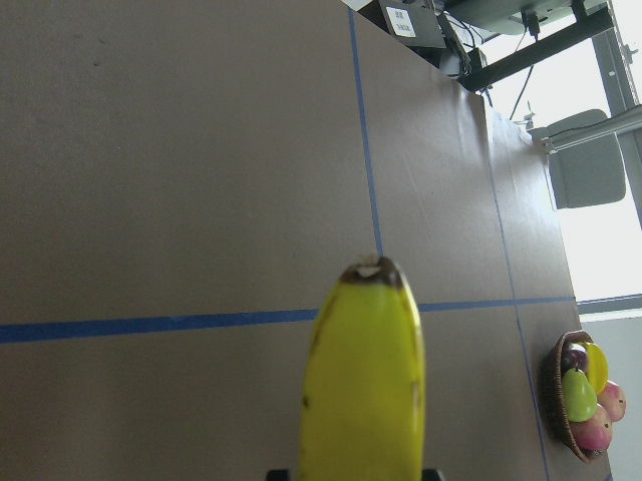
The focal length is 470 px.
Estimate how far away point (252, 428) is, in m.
0.364
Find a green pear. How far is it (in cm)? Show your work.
Pixel: (580, 398)
Opposite edges: (574, 370), (584, 420)
Apparent size = sqrt((584 - 574)^2 + (420 - 370)^2) = 51 px
Real size ≈ 8.4 cm
Depth = focal length * real size / apparent size = 470 * 8.4 / 51 = 77.4 cm
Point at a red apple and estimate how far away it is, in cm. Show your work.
Pixel: (612, 398)
Opposite edges: (605, 388), (623, 414)
Apparent size = sqrt((623 - 605)^2 + (414 - 388)^2) = 32 px
Real size ≈ 6.2 cm
Depth = focal length * real size / apparent size = 470 * 6.2 / 32 = 91.1 cm
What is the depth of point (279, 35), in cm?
48.7
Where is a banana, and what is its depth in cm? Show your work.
Pixel: (364, 383)
Opposite edges: (306, 367), (423, 372)
Apparent size = sqrt((423 - 306)^2 + (372 - 367)^2) = 117 px
Real size ≈ 3.2 cm
Depth = focal length * real size / apparent size = 470 * 3.2 / 117 = 12.9 cm
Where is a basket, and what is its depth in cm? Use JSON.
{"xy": [552, 366], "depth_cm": 85.2}
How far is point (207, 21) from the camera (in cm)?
41.5
